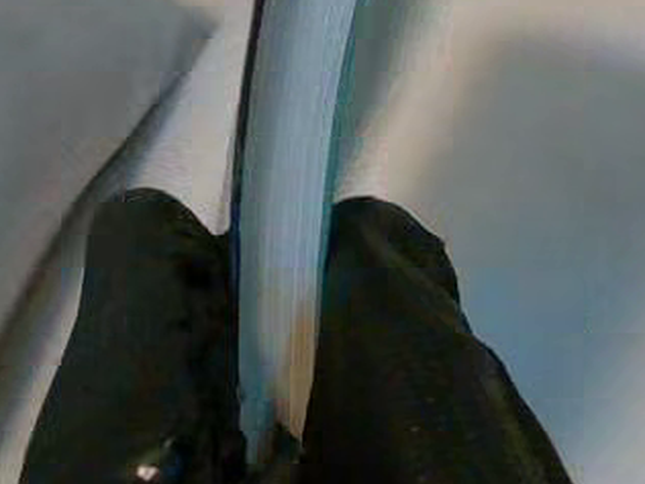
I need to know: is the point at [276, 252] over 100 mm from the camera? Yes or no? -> No.
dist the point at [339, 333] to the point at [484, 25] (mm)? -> 315 mm.
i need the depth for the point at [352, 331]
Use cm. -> 7.0 cm.
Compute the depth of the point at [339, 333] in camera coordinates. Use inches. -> 2.8 in.
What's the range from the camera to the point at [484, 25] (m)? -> 0.362 m.
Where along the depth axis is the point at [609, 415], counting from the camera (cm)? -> 25.3 cm.
